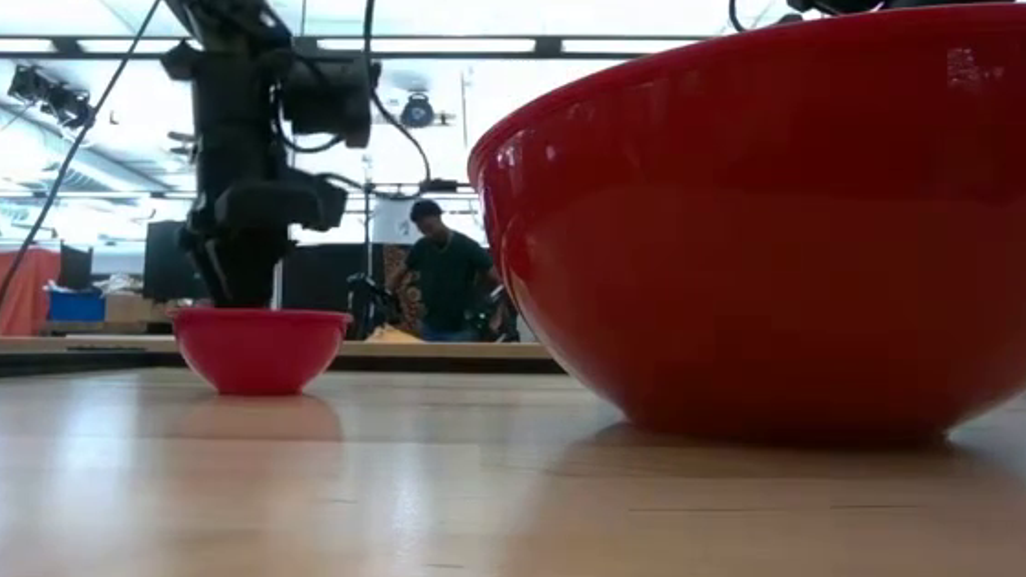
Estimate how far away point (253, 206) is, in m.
0.37
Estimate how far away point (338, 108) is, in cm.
45.5
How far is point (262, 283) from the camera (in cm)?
43.0
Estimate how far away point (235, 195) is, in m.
0.36
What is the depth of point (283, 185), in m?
0.38
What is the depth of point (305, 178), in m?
0.46
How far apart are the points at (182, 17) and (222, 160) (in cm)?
13.2
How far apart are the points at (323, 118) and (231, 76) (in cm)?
6.9
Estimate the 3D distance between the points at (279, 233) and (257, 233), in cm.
1.5
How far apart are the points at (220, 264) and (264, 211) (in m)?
0.07
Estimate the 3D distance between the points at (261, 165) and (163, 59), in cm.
10.1
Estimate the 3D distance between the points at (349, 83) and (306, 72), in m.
0.03
